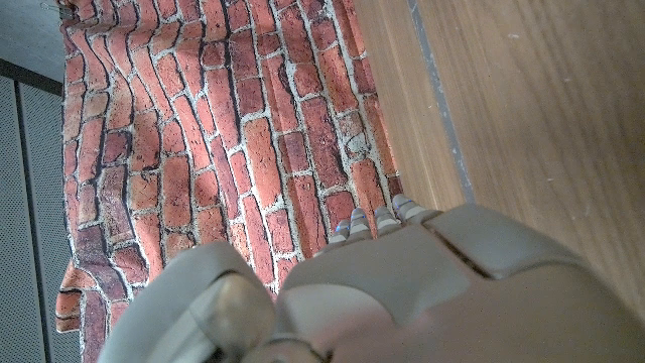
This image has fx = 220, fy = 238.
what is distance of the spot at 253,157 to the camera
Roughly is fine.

485mm.

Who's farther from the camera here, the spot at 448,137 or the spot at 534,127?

The spot at 448,137.

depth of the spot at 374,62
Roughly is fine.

470mm.

